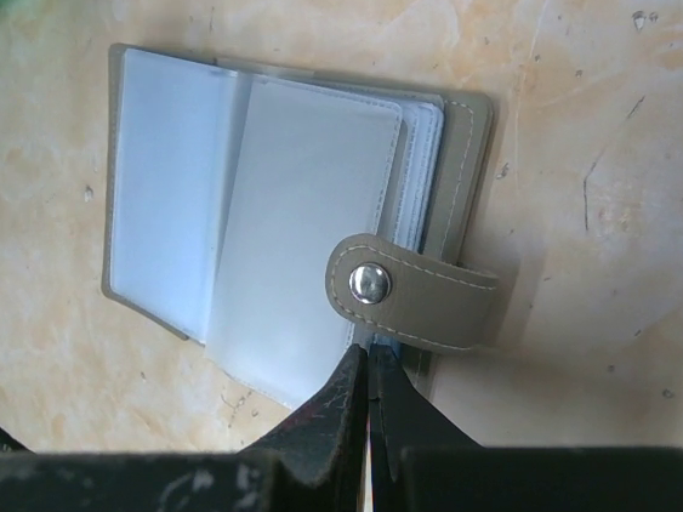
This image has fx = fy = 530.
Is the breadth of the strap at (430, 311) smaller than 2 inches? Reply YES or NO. YES
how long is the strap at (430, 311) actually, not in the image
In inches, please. about 1.6 inches
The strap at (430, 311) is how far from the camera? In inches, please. about 4.8 inches
